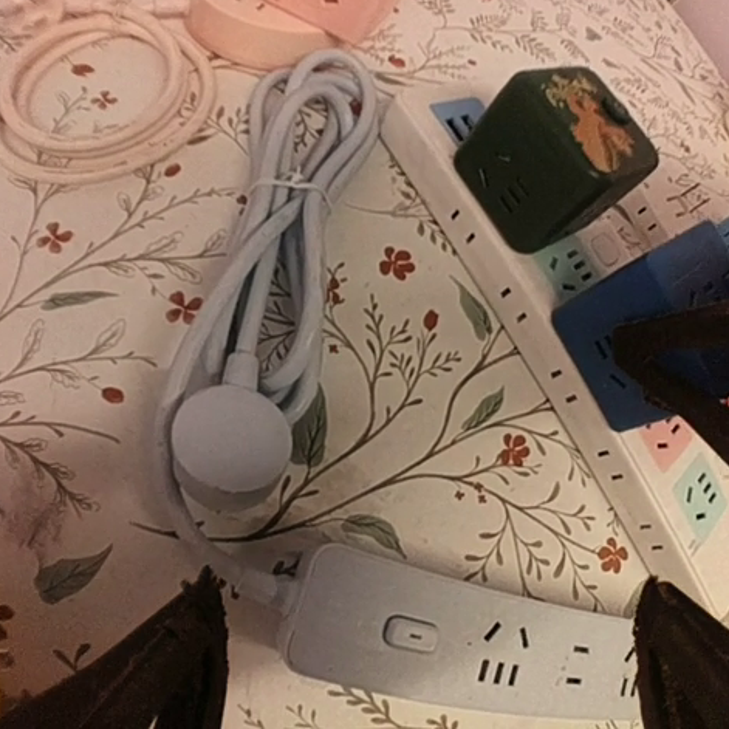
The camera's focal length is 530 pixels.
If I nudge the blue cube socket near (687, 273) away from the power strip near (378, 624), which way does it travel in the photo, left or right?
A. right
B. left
A.
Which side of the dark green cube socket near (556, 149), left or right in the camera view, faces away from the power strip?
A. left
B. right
B.
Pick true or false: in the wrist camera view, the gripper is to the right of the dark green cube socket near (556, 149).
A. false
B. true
A.
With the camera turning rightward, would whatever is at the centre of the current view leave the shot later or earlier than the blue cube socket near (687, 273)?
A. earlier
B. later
A.
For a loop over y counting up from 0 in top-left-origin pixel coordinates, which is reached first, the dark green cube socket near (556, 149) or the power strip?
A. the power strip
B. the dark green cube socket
B.
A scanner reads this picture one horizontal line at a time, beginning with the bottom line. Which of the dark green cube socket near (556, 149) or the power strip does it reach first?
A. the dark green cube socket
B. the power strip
B.
